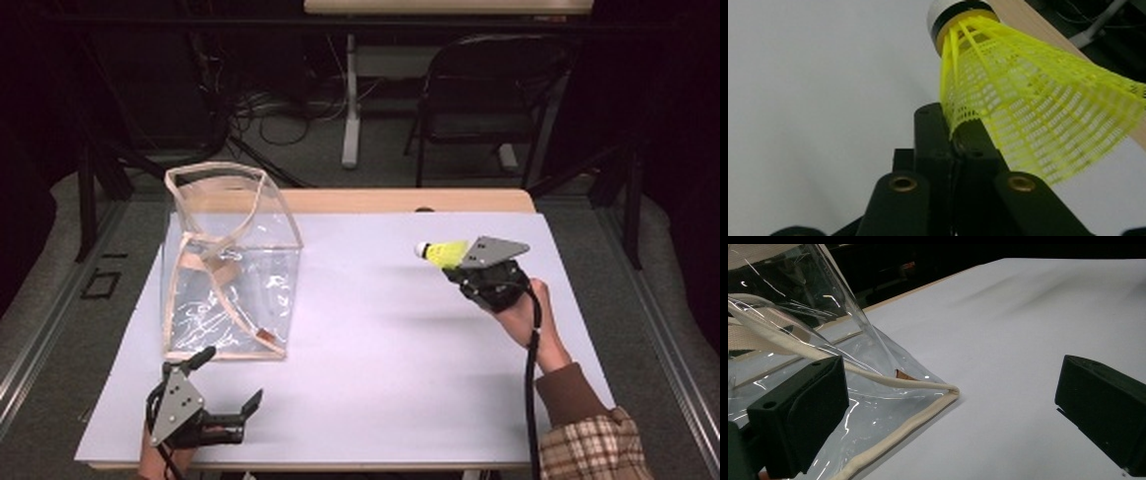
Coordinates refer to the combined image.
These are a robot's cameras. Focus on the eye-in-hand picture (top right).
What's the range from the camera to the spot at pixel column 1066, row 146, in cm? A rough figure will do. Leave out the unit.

11

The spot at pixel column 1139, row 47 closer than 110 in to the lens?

Yep

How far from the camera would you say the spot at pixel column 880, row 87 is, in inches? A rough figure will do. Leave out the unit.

10

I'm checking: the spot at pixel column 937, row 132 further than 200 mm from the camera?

Nope

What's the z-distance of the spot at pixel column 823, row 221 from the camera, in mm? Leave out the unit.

196

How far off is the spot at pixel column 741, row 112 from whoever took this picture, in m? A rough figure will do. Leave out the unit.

0.21

